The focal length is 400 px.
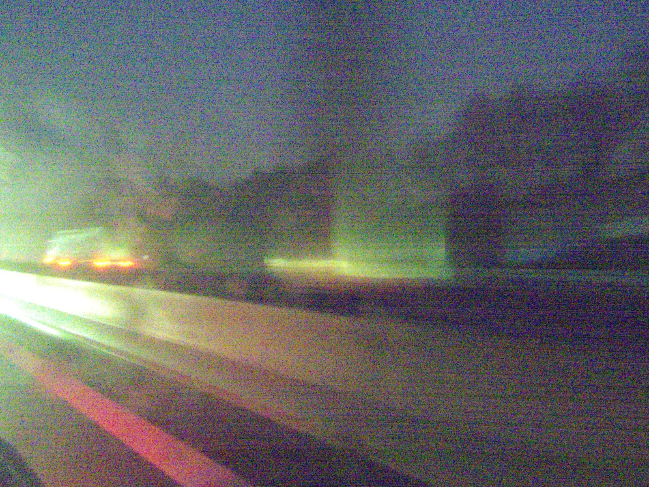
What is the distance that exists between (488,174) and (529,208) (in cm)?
461

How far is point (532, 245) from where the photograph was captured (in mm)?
26446

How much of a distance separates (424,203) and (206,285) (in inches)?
926

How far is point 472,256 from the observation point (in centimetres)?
2818

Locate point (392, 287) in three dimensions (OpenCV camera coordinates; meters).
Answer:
(0.73, 0.46, 4.31)

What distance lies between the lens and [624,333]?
12.4 feet

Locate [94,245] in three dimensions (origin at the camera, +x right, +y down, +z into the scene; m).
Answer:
(-21.95, 0.19, 38.33)

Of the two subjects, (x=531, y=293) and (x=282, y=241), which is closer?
(x=531, y=293)

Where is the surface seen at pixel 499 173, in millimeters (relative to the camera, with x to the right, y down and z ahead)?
(12453, -4850, 29068)

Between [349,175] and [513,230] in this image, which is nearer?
[349,175]

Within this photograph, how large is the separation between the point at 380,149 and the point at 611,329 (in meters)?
2.78

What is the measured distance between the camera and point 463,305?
15.8ft

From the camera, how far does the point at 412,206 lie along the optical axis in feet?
99.5

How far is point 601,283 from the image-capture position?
3.81m

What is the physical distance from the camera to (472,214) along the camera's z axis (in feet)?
92.6

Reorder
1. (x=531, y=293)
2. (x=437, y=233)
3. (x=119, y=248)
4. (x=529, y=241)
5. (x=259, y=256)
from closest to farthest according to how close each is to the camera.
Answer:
(x=531, y=293) → (x=529, y=241) → (x=437, y=233) → (x=119, y=248) → (x=259, y=256)

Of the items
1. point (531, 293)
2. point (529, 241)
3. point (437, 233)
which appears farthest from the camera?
point (437, 233)

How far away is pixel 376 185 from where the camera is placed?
4.31m

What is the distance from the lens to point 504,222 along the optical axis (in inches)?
1068

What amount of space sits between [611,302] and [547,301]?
542 millimetres

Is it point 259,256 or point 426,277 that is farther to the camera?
point 259,256

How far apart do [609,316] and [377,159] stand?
8.86 feet

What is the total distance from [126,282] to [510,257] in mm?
23863
